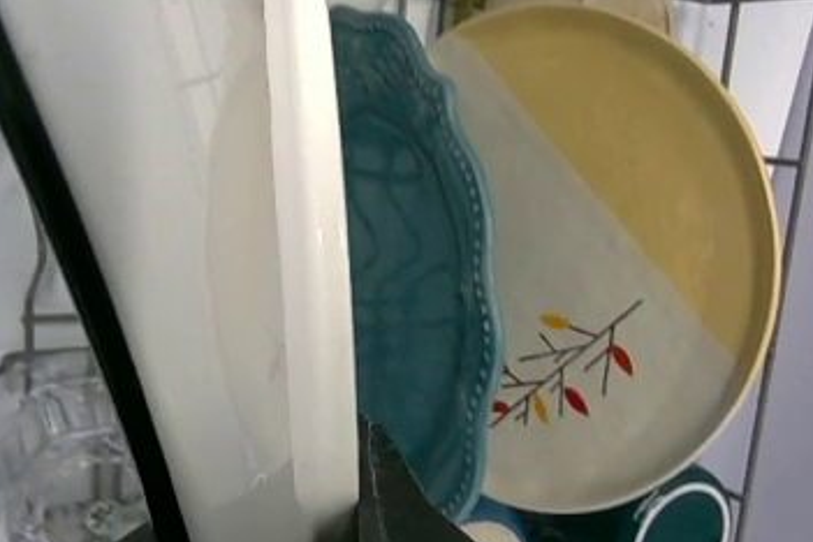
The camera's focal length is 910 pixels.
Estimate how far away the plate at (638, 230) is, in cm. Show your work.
Physical size ~ 18.6 cm
Opposite edges: (588, 10), (647, 488)
Size in pixels = sqrt((647 - 588)**2 + (488 - 10)**2) = 482 px
Distance = focal length * physical size / size in pixels = 910 * 18.6 / 482 = 35.1 cm
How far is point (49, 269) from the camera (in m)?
0.392
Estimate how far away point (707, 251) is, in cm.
33.0
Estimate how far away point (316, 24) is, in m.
0.111
